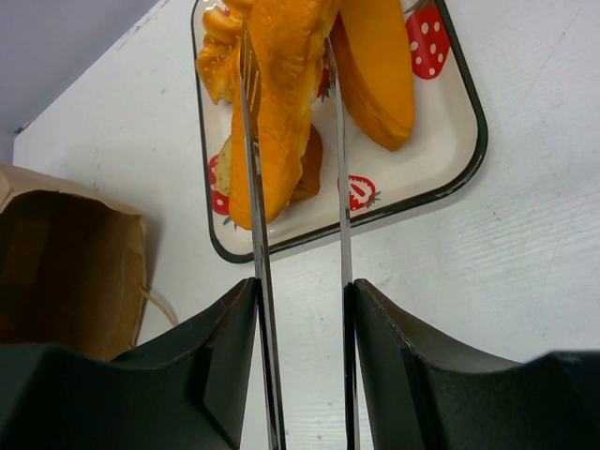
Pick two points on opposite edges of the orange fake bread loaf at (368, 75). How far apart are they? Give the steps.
Real size ~ 5.4 cm
Opposite edges: (339, 81), (411, 67)
Size in pixels = sqrt((411 - 339)**2 + (81 - 67)**2) = 73 px
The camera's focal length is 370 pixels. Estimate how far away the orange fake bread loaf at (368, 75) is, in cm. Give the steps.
Distance = focal length * real size / size in pixels = 370 * 5.4 / 73 = 27.4 cm
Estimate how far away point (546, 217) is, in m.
0.233
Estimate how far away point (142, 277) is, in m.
0.444
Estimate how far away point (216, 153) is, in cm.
40.0
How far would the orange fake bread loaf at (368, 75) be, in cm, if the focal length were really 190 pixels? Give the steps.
Distance = focal length * real size / size in pixels = 190 * 5.4 / 73 = 14.1 cm
